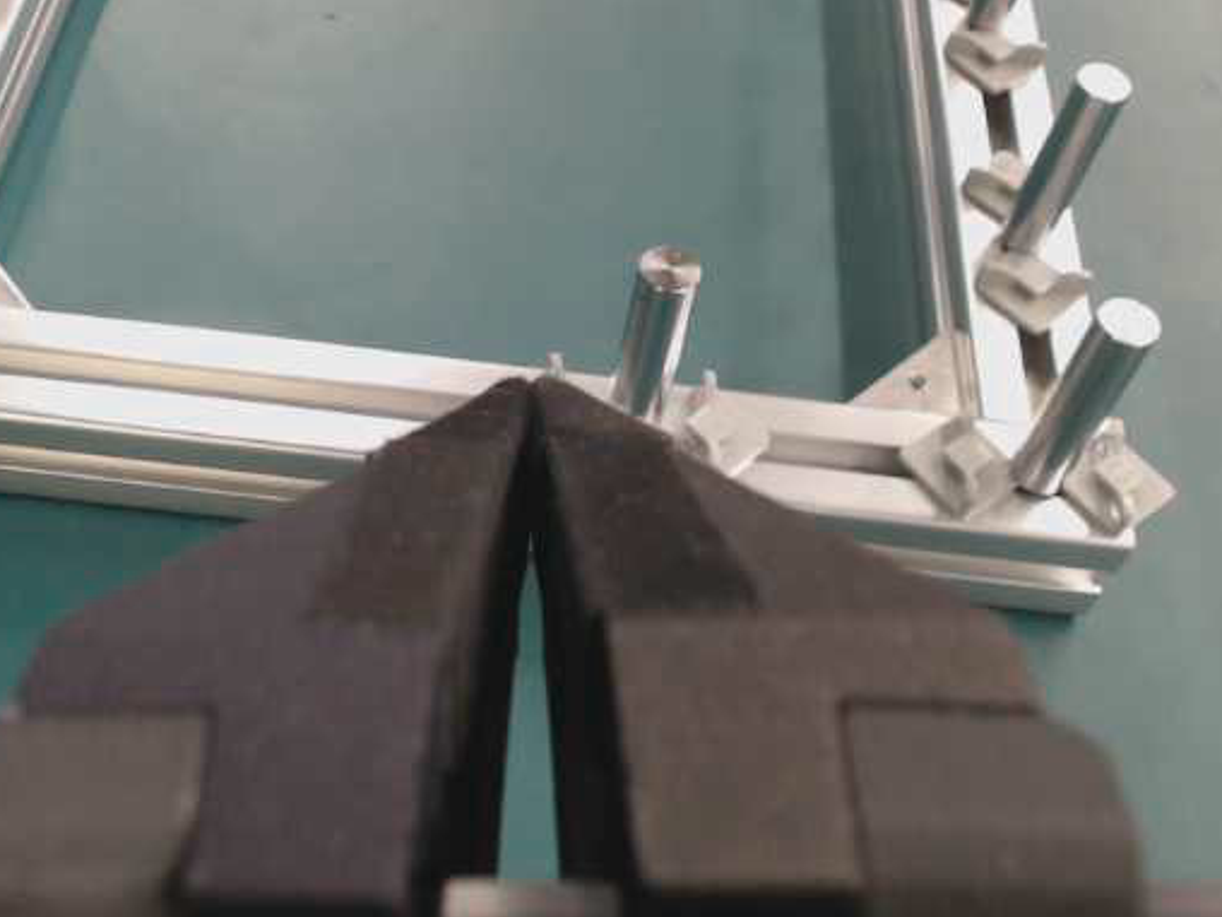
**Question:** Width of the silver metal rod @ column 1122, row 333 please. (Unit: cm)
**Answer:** 1.2

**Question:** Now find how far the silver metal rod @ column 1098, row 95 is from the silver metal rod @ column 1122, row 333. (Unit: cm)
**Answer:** 7.0

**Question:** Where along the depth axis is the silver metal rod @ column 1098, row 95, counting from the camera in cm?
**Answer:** 34.1

